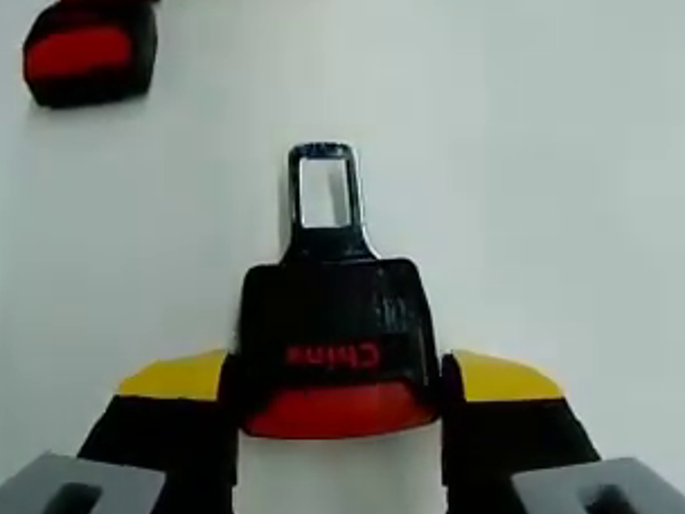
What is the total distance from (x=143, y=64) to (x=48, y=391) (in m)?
0.123

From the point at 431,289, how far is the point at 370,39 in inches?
4.39

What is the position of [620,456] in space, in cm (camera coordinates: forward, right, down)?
(13.5, 9.4, 7.4)

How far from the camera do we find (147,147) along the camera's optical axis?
0.163 m

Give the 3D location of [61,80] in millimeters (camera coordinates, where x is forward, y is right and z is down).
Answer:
(151, -108, -63)

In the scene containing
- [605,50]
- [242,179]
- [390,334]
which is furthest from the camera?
[605,50]

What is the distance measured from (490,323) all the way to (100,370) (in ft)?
0.405

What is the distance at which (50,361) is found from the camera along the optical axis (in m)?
0.132

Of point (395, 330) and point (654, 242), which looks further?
point (654, 242)

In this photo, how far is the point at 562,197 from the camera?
0.554ft

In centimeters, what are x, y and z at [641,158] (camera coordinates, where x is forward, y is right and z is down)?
(17.9, 13.3, -3.6)

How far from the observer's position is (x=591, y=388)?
14.3 cm

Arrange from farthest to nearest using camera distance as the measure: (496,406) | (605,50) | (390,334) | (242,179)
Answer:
(605,50) > (242,179) > (390,334) > (496,406)

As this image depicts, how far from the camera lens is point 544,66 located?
19.4cm

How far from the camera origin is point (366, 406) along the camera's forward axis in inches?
4.57

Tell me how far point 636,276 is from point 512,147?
2.81 inches

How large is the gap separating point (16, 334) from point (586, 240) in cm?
20.4

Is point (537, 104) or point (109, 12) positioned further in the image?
point (537, 104)

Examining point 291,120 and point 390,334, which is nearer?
point 390,334

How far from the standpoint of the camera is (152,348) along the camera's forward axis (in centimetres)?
13.8

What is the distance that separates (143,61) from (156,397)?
128 mm

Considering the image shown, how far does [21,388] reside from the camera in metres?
0.128

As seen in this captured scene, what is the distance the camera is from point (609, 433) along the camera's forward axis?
0.138m
